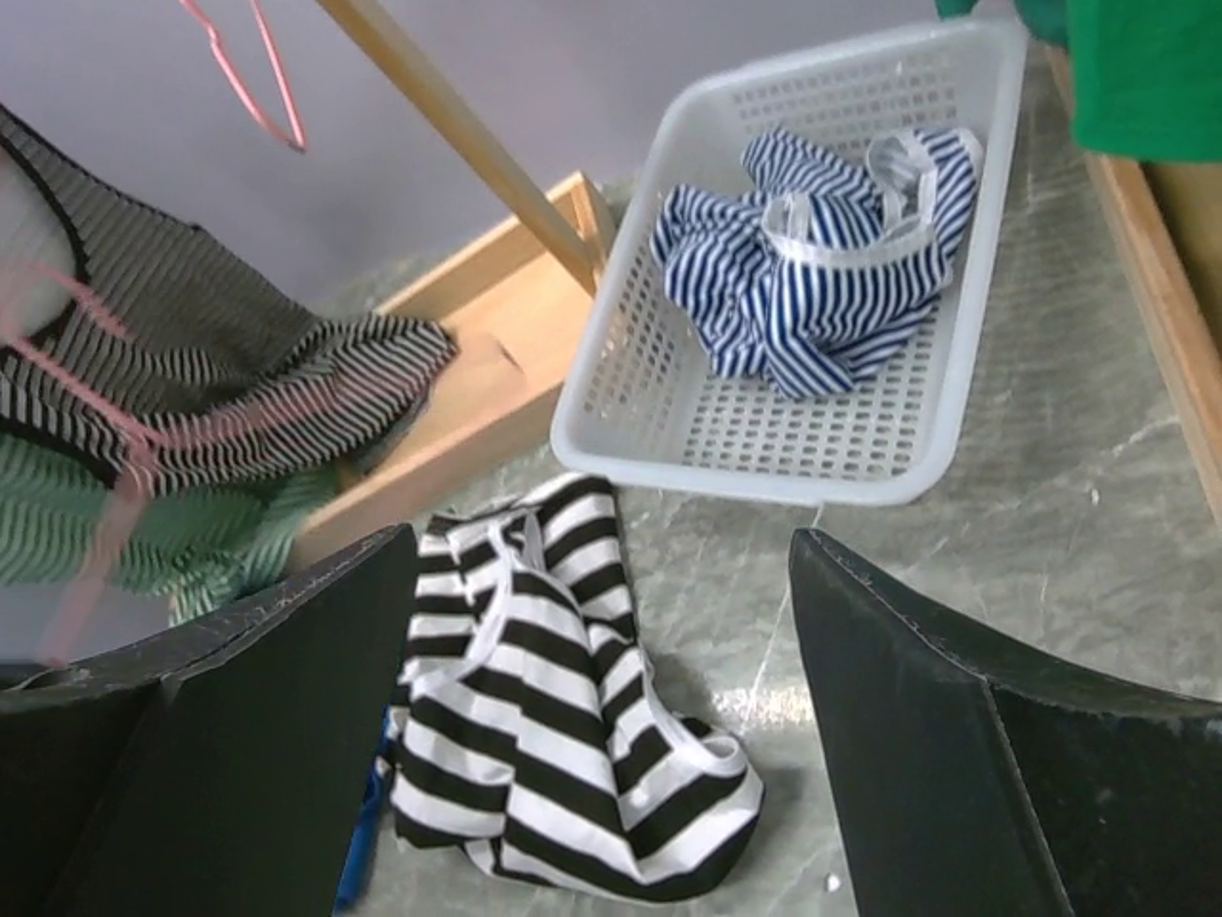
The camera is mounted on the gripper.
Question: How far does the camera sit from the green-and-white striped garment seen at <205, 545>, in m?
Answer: 0.739

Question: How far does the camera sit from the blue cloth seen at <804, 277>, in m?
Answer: 0.475

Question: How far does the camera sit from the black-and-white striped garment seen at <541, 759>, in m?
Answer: 0.472

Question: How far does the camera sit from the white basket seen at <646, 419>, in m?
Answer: 0.571

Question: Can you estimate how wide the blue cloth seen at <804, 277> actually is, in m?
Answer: 0.203

